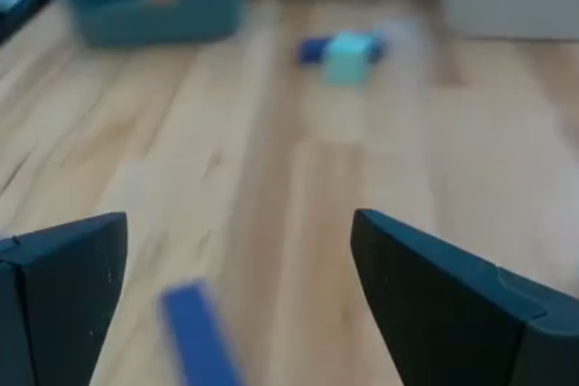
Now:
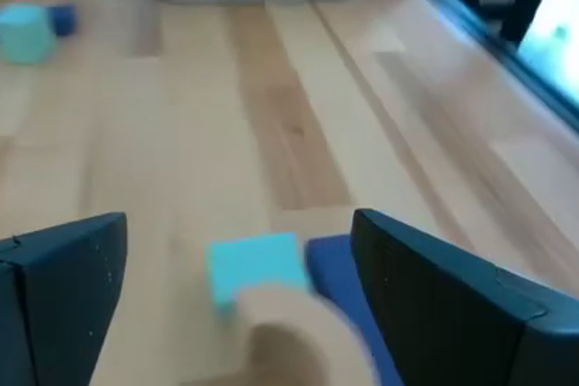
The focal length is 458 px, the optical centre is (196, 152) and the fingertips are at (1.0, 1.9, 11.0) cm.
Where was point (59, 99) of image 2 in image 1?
[387, 118]
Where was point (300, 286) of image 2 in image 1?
out of view
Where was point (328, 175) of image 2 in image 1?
out of view
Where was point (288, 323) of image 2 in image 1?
out of view
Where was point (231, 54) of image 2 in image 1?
[539, 90]
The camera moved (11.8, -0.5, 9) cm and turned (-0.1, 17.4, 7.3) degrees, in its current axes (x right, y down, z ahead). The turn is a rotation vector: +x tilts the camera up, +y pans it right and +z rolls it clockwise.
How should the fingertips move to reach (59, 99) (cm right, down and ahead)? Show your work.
Same point in image 1: (387, 118)
Lens distortion: small
Corrected for the turn = (387, 118) rotated by (0.1, -17.4, -7.3) degrees = (233, 106)
Shift in x = 233 - 59 = 174 px
Pixels from centre = 233 - 196 = 37 px
Depth = (focal length · move right - pixels from centre · move ahead) / shift = (458 · 11.8 - 37 · 9) / 174 = (5404.4 - 333) / 174 = 5071.4 / 174 = 29.1 cm
Right of the camera = (x - centre x) · depth / focal length = (59 - 196) · 29.1 / 458 = -8.7 cm
Down from the camera = (y - centre y) · depth / focal length = (99 - 152) · 29.1 / 458 = -3.4 cm
From the fingertips = (right, down, depth) - fingertips = (-8.7, -3.4, 29.1) - (1.0, 1.9, 11.0) = (-9.7, -5.3, 18.1) cm
Between the fingers? no
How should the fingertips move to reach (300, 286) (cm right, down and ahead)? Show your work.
Same point in image 1: out of view, so can't triangulate
Depth by eye ≈ 16.6 cm
Right of the camera = (x - centre x) · depth / focal length = (300 - 196) · 16.6 / 458 = 3.8 cm
Down from the camera = (y - centre y) · depth / focal length = (286 - 152) · 16.6 / 458 = 4.9 cm
From the fingertips = (right, down, depth) - fingertips = (3.8, 4.9, 16.6) - (1.0, 1.9, 11.0) = (2.8, 3.0, 5.6) cm
Between the fingers? no
